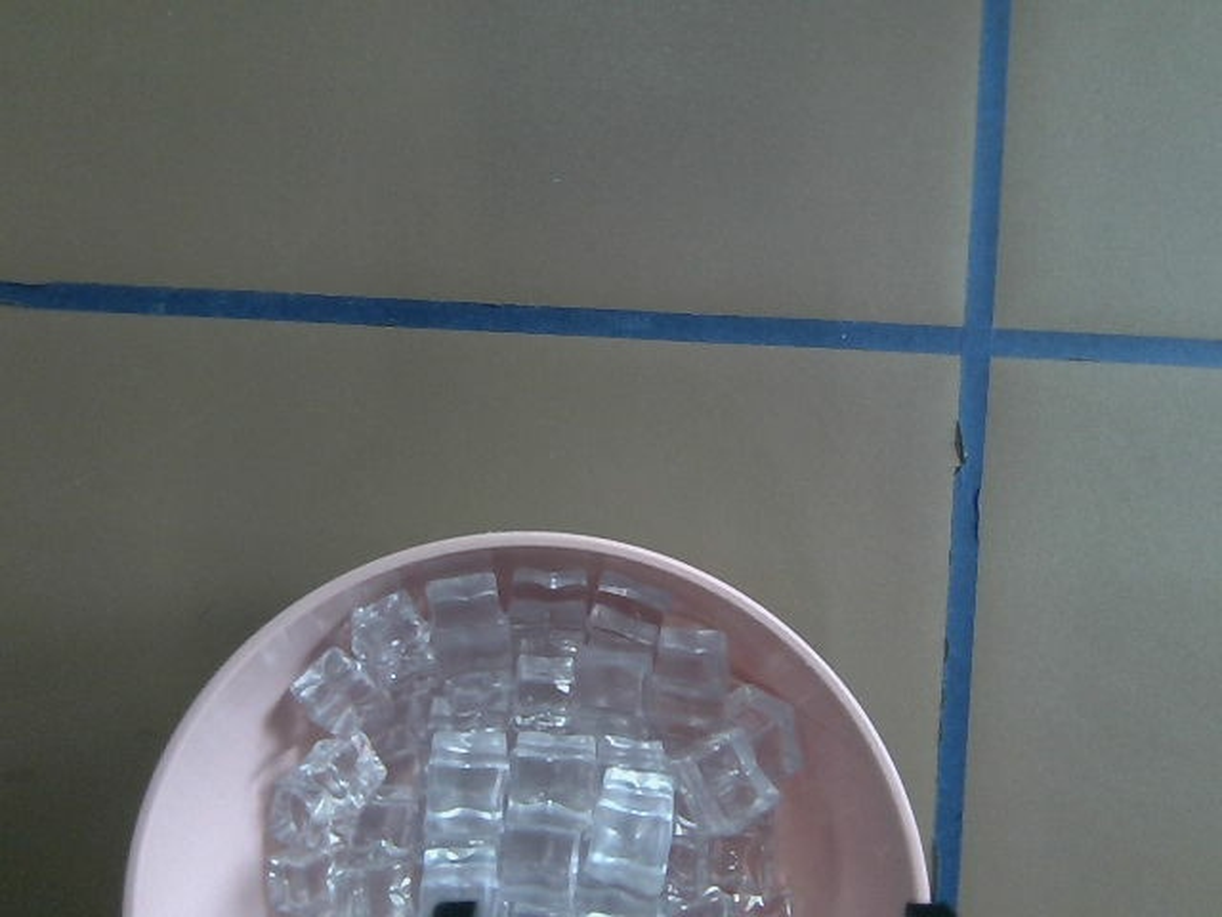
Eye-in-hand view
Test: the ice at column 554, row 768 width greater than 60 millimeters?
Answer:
nope
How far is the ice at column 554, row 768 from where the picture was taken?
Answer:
263 millimeters
